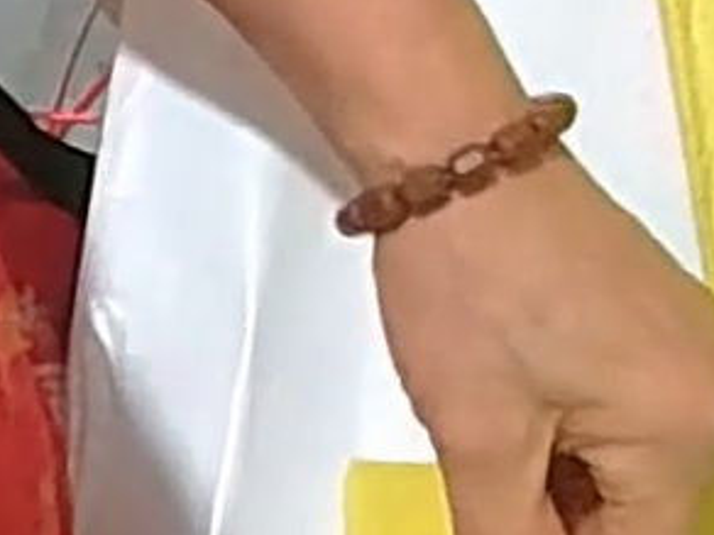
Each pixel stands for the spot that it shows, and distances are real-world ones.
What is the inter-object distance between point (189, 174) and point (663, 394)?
149 millimetres

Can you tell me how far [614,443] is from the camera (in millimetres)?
327

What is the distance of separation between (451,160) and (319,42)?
1.31 inches

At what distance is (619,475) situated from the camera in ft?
1.080

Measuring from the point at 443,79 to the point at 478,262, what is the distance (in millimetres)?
35

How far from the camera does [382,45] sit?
1.039ft

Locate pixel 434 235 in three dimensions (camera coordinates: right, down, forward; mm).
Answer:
(15, -6, 323)

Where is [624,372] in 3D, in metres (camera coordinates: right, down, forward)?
(0.050, 0.020, 0.323)

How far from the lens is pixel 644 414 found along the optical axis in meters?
0.322

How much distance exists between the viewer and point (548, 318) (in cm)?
32.2

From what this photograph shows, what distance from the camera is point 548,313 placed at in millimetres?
322

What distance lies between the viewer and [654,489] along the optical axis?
1.077 feet

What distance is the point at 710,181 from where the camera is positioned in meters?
0.410

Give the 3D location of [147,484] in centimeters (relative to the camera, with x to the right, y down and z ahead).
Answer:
(-5.0, 5.2, 40.6)

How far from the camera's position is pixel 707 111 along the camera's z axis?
0.412 metres
